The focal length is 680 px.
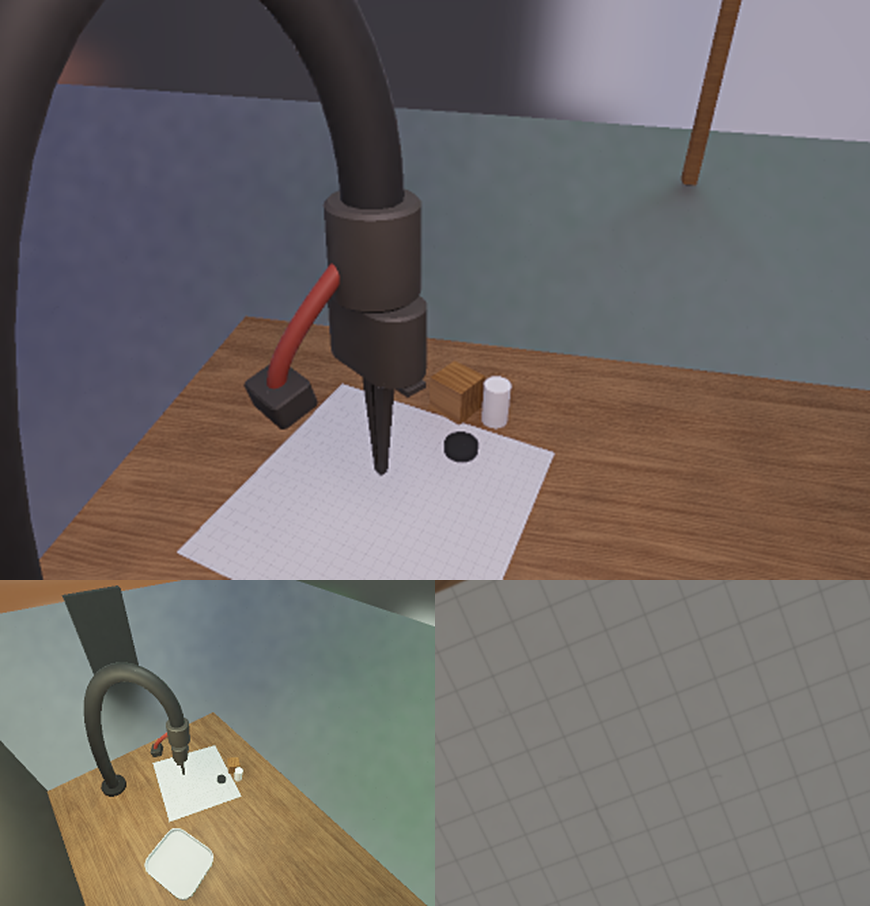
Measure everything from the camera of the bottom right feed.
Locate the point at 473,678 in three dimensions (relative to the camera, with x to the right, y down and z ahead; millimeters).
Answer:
(-50, -18, 198)

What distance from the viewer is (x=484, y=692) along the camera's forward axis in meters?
0.199

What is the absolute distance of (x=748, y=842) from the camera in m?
0.201

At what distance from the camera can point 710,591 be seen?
0.186 m

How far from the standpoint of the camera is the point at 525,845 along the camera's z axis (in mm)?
208

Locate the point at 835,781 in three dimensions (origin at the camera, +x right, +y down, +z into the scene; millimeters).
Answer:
(53, 11, 194)

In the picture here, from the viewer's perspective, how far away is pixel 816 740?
0.192 metres

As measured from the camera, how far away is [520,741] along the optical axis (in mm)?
201

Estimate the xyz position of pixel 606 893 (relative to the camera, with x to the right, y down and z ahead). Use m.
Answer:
(-0.014, 0.046, 0.209)

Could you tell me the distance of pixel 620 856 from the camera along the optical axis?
0.206 m

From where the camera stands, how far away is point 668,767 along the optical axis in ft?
0.651

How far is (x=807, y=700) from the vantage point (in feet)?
0.623
